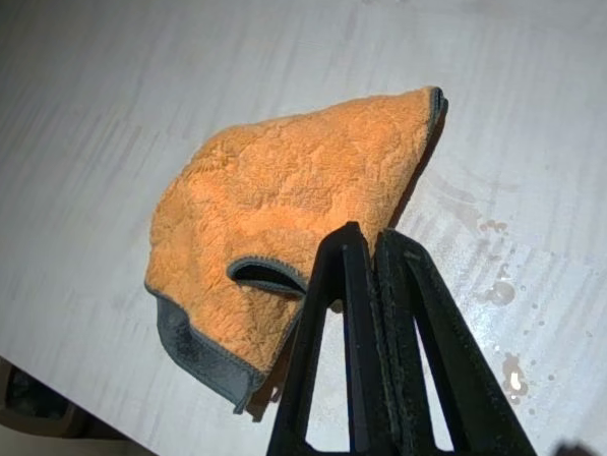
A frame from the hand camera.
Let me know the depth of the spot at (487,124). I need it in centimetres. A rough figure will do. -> 39cm
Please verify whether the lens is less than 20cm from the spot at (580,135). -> no
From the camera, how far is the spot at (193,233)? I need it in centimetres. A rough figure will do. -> 41cm
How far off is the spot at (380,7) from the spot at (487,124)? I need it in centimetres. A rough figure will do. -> 12cm
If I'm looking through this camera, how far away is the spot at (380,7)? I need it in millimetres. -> 451mm
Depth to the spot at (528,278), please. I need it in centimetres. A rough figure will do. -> 35cm
